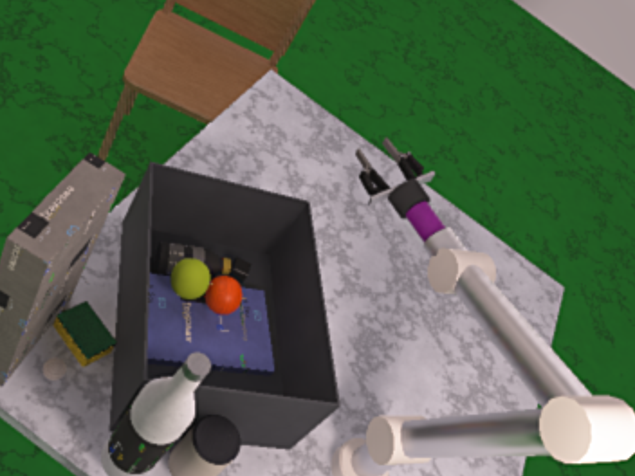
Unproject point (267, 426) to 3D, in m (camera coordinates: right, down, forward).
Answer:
(-0.076, 0.288, 1.100)

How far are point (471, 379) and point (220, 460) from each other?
0.665 metres

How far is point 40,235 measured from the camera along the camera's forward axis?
0.814 m

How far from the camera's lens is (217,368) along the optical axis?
1.196 meters

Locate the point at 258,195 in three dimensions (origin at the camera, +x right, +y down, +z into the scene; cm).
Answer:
(-10.5, -7.5, 127.6)

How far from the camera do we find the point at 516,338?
0.968 metres

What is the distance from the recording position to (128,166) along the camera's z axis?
2438mm

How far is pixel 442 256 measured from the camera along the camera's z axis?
1.159m

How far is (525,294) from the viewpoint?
174.5cm

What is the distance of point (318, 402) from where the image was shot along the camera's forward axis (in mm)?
1055

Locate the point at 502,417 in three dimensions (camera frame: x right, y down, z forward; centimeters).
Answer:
(23.2, 22.6, 92.9)

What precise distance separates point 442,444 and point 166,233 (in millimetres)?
625

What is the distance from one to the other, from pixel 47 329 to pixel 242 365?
323 millimetres

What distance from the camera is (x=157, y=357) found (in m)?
1.141

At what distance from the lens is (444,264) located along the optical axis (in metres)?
1.153
